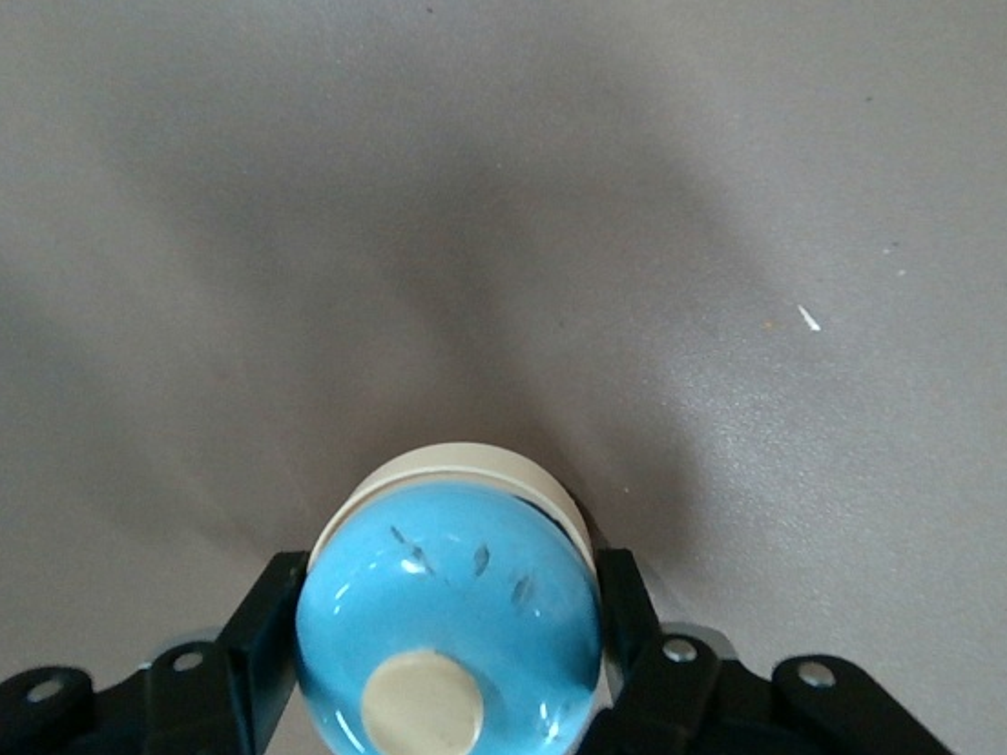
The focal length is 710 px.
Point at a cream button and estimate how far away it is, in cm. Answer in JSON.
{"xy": [424, 701], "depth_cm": 11.2}
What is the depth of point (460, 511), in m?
0.124
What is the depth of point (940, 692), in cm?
15.2
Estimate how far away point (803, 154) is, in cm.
14.6
